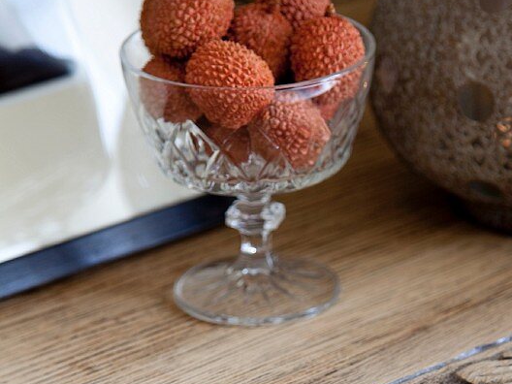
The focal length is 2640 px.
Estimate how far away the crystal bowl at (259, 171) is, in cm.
103.6
